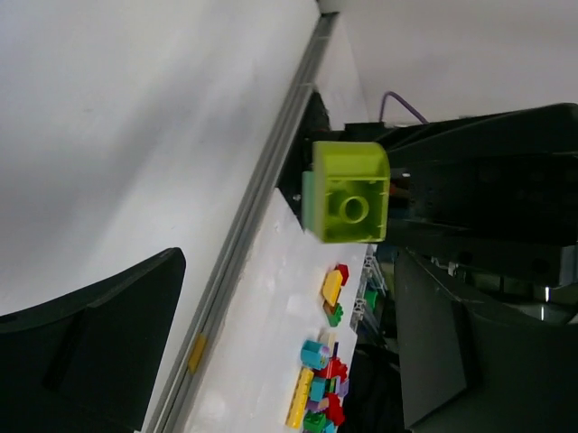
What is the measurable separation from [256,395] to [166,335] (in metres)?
0.395

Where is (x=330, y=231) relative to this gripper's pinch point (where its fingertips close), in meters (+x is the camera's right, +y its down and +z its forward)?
(0.026, -0.011, 0.021)

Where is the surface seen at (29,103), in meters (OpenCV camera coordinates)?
(-0.158, -0.071, 0.214)

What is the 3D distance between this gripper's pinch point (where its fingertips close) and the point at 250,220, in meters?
0.296

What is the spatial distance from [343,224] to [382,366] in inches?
40.75

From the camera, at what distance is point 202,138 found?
0.355 m

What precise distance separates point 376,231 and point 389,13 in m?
0.592

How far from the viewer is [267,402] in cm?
51.1

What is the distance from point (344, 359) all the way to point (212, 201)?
616 millimetres

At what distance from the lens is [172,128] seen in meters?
0.318

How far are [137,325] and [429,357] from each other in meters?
0.089

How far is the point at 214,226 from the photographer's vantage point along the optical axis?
381 mm

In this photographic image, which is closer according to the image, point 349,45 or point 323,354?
point 323,354

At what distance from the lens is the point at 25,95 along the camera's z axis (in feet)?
0.695

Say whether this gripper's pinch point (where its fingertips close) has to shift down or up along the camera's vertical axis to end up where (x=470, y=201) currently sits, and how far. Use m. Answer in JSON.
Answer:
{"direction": "up", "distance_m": 0.027}

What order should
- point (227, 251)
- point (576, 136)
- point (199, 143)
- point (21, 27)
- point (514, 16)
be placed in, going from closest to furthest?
point (576, 136) → point (21, 27) → point (199, 143) → point (227, 251) → point (514, 16)

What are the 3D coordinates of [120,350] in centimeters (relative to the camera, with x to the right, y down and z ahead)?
(-4.8, 3.8, 10.1)

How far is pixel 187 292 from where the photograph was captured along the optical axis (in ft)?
1.152

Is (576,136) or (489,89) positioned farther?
(489,89)

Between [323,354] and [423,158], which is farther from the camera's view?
[323,354]

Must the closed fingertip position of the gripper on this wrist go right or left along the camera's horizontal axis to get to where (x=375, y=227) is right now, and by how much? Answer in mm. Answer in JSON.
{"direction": "right", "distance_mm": 49}

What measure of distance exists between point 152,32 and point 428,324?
1.000ft

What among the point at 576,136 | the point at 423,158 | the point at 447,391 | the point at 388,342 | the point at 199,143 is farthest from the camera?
the point at 388,342

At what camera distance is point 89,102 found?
0.811 feet

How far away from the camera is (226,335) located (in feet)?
1.325

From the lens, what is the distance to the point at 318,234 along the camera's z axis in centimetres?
17.0

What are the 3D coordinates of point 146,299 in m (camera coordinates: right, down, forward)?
(-0.047, 0.027, 0.117)
